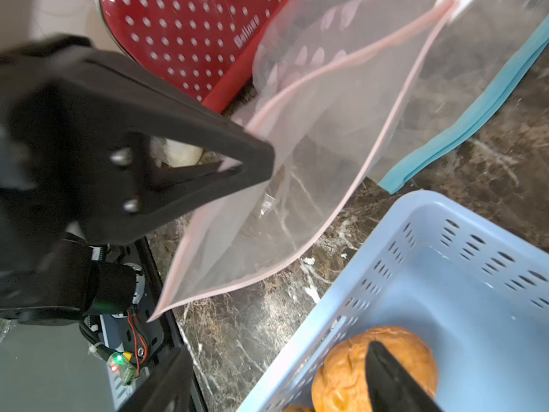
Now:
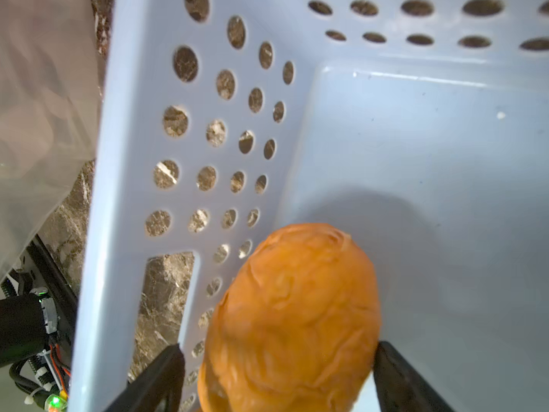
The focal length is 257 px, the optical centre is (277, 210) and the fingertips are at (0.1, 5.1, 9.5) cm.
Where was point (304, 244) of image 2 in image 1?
[413, 345]
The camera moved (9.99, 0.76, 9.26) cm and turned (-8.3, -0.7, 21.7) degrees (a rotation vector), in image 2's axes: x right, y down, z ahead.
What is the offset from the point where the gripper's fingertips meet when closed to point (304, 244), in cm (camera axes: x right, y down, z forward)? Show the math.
Match in image 1: (413, 345)
Lens distortion: small
Corrected for the turn = (413, 345) rotated by (8.3, 0.7, -21.7) degrees = (442, 246)
Parallax in x = 442 − 304 = 138 px
Pixels from centre = 442 − 277 = 165 px
Depth = (focal length × move right − pixels from centre × move ahead) ÷ parallax = (257 × 9.99 − 165 × 9.26) ÷ 138 = (2567.43 − 1527.9) ÷ 138 = 1039.53 ÷ 138 = 7.5 cm
Right of the camera = (x − centre x) × depth ÷ focal length = (304 − 277) × 7.5 ÷ 257 = 0.8 cm
Down from the camera = (y − centre y) × depth ÷ focal length = (244 − 210) × 7.5 ÷ 257 = 1.0 cm
From the fingertips = (right, down, depth) − fingertips = (0.8, 1.0, 7.5) − (0.1, 5.1, 9.5) = (0.7, -4.1, -2.0) cm
Would the fingertips close on that exact spot? no
